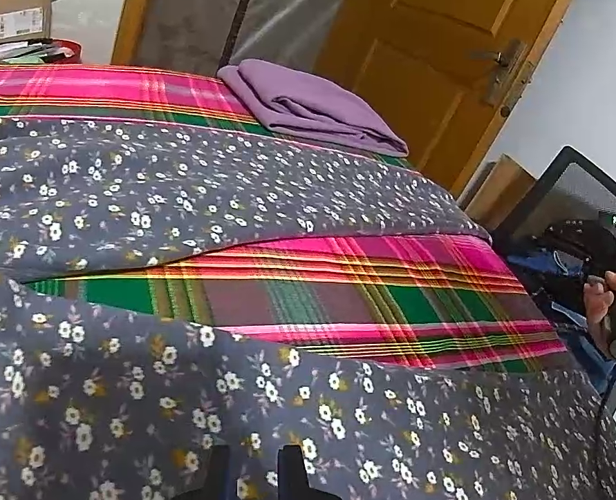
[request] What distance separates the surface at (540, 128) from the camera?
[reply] ~107.0 centimeters
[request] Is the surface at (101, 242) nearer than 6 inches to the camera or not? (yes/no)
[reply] no
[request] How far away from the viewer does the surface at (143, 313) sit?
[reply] ~18.5 centimeters
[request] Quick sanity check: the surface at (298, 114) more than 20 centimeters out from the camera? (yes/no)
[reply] yes
